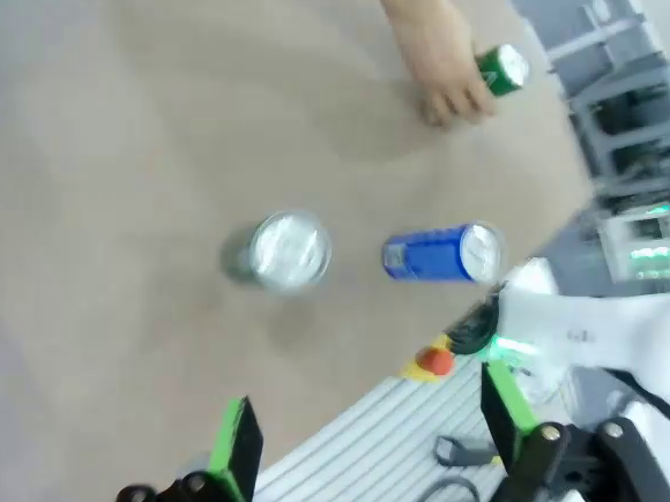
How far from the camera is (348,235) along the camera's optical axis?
0.43 metres

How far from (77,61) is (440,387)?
674 mm

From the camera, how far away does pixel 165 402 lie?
0.35 m

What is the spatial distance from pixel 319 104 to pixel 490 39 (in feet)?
1.05

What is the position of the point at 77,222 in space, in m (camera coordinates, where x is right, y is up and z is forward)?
(-0.228, 0.028, 0.321)

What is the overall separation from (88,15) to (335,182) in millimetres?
317

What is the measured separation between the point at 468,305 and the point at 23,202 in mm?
505

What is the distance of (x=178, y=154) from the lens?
14.24 inches

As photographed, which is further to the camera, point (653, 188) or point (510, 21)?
point (653, 188)

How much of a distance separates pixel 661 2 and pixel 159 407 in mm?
2628

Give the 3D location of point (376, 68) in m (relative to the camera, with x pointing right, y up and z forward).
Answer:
(0.047, 0.214, 0.454)

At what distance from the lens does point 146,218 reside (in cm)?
34.9

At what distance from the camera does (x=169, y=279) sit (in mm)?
356

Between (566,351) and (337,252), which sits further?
(566,351)

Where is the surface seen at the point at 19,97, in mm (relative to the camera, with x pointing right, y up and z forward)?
(-295, 147, 292)

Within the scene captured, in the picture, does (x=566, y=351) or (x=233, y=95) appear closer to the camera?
(x=233, y=95)

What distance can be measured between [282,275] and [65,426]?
261 millimetres

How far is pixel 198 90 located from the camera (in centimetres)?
37.0

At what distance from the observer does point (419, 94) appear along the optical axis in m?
0.48

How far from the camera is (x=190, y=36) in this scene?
1.197 ft

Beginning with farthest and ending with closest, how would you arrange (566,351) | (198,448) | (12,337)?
(566,351) > (198,448) > (12,337)

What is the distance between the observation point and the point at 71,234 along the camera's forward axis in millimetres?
318

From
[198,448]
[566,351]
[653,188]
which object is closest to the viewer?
[198,448]
